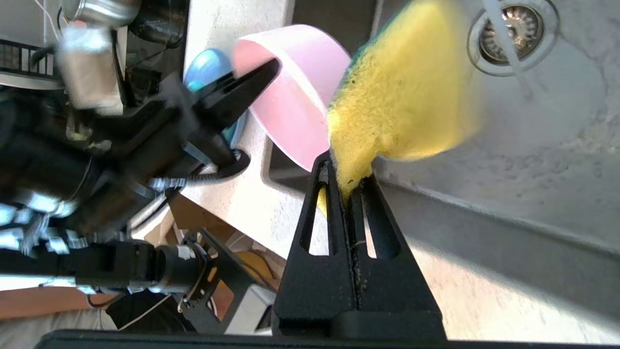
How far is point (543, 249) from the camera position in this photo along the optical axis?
368mm

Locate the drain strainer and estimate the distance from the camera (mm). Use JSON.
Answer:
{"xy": [514, 34], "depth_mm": 455}

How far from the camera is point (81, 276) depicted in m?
0.421

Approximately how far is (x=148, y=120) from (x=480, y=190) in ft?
1.492

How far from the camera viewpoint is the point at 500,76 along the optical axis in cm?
46.6

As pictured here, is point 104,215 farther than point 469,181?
No

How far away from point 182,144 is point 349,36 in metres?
0.457

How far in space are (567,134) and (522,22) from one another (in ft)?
0.580

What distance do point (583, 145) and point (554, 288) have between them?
0.226m

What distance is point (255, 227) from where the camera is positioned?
0.505 meters

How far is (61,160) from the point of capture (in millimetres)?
221

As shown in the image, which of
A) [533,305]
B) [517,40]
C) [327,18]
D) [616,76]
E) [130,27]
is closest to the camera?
[533,305]

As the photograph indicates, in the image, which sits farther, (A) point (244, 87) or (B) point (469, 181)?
(B) point (469, 181)

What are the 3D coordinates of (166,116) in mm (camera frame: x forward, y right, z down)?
(239, -110, -44)

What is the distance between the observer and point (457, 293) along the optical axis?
1.009 ft

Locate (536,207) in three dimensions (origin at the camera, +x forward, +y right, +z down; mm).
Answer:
(427, 316, 47)

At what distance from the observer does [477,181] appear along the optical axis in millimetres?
477

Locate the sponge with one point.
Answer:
(402,97)

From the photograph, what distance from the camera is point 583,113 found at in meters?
0.399
